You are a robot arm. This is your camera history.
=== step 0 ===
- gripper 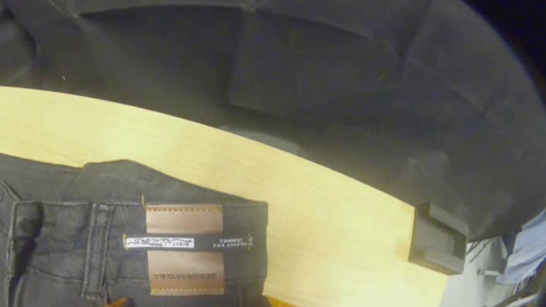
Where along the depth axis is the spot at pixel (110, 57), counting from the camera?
The spot at pixel (110, 57) sits about 40.0 cm away.
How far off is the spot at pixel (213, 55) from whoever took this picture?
Estimated at 43.9 cm.
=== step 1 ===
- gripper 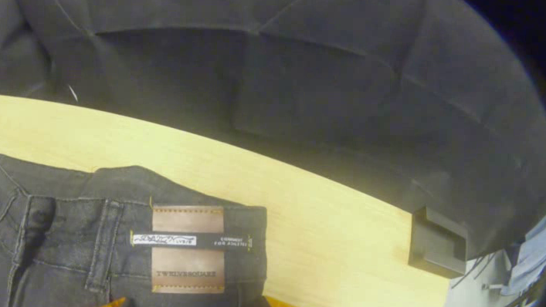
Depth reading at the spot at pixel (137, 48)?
44.8 cm.
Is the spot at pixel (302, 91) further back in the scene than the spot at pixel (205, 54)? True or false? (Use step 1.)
true
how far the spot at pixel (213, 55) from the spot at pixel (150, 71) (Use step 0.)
They're about 14.0 cm apart.
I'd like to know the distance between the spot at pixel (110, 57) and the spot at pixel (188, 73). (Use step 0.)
roughly 17.0 cm
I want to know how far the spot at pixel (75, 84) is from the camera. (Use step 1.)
The depth is 51.6 cm.
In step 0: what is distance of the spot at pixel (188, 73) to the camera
Looks like 47.3 cm.
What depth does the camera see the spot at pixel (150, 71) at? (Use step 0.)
About 45.2 cm.
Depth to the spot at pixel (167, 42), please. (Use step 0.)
39.5 cm, roughly.
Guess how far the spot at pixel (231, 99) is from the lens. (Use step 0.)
Its depth is about 55.8 cm.
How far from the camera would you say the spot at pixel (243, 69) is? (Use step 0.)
The spot at pixel (243, 69) sits about 47.7 cm away.
